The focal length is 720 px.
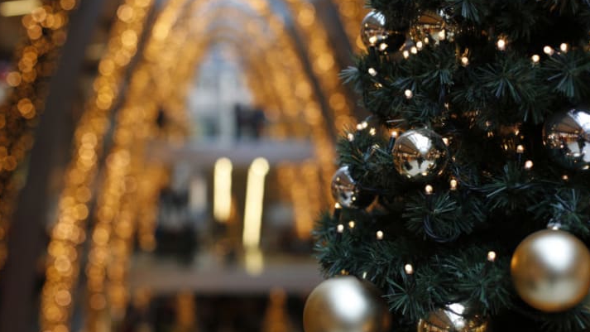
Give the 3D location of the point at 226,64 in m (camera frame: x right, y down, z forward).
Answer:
(-2.40, -3.56, 25.31)

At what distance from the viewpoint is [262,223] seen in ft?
63.8

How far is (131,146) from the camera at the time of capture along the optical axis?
33.5ft

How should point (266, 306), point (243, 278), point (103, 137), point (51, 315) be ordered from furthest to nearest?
1. point (266, 306)
2. point (243, 278)
3. point (103, 137)
4. point (51, 315)

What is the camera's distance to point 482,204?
6.38 feet

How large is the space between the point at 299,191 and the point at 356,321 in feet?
45.5

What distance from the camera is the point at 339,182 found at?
219 cm

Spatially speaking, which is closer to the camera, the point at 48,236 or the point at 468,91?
the point at 468,91

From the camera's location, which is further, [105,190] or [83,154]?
[105,190]

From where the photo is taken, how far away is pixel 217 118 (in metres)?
18.2

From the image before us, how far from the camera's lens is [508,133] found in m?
1.94

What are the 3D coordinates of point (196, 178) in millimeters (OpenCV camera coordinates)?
(-2731, 344, 20059)

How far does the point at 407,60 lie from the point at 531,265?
0.68 meters

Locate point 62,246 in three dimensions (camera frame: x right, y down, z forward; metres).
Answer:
(-2.30, 0.79, 7.14)

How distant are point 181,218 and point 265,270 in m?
3.67

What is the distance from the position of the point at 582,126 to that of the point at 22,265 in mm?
5649

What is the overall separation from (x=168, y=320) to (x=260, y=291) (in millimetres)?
3571

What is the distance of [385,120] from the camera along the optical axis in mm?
2195

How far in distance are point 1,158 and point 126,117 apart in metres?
3.45

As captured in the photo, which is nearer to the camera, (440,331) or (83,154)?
(440,331)

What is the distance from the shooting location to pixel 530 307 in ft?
6.34

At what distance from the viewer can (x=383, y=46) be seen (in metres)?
2.14

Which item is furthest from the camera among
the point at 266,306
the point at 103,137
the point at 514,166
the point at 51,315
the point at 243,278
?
the point at 266,306
